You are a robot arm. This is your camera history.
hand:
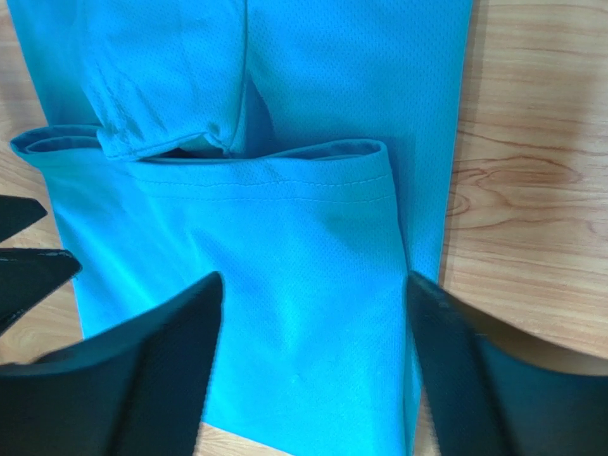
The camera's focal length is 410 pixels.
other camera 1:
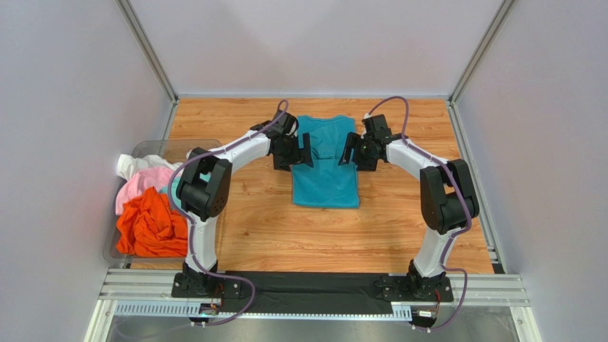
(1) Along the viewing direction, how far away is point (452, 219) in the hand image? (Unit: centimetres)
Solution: Looks like 16.0 centimetres.
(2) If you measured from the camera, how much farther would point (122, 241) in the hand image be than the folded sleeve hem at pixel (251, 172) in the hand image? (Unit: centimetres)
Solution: Just about 7.0 centimetres.
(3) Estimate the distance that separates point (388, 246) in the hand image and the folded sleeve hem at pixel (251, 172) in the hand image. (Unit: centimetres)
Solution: 6.1 centimetres
